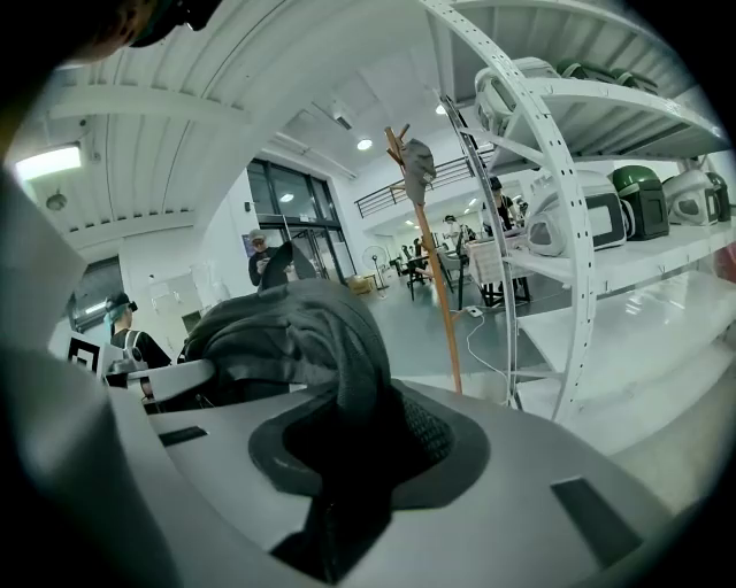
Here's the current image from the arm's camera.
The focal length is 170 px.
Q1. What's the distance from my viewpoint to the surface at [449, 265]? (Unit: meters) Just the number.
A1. 2.001

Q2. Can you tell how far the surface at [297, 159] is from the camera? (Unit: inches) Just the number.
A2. 153.7

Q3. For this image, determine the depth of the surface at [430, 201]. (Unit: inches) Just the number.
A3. 215.0

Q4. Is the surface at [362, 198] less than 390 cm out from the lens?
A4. No.

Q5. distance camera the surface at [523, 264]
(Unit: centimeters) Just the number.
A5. 48.7

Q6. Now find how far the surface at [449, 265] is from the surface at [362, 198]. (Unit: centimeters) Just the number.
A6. 550.9

